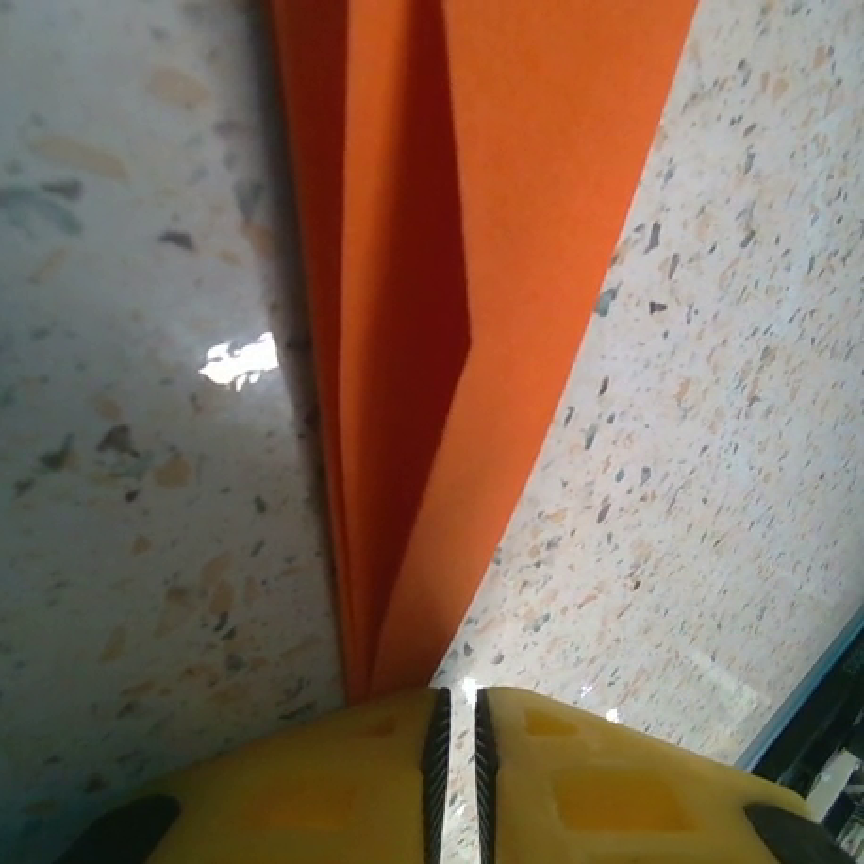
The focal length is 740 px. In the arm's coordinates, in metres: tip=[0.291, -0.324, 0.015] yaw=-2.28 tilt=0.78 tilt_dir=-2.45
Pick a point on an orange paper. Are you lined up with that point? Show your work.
Orange paper: at (472, 136)
Where the gripper would land if lowered straight down: (434, 700)
Offset right in the picture ≈ 0.002 m
Offset up in the picture ≈ 0.069 m
Picture right, in the arm's axes = (cos(yaw), sin(yaw)) = (cos(-2.28), sin(-2.28)) = (-0.651, -0.759)
Picture up, in the arm's axes = (-sin(yaw), cos(yaw)) = (0.759, -0.651)
Move = offset right · picture right + offset up · picture up = 0.002 · (-0.651, -0.759) + 0.069 · (0.759, -0.651) = (0.051, -0.046) m
Goal = tip + move = (0.291, -0.324) + (0.051, -0.046) = (0.342, -0.370) m
Length of the move = √(0.051² + (-0.046)²) = 0.069 m
Lined up (within 0.02 m)? 0.069 ≥ 0.02, so no
